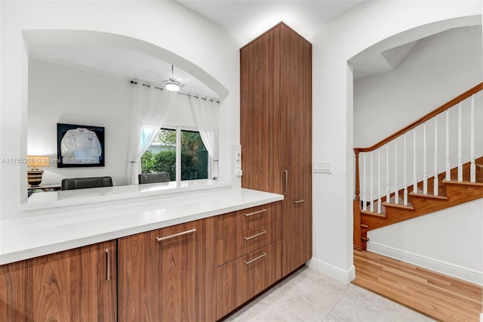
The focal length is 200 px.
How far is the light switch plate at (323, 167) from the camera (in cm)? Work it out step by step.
Edges: (313, 167), (332, 167)
Physical size ≈ 20.2 cm
Size in the image = 332 − 313 = 19 px
Distance from the camera = focal length × physical size ÷ size in the image = 200 × 20.2 ÷ 19 = 212.6 cm
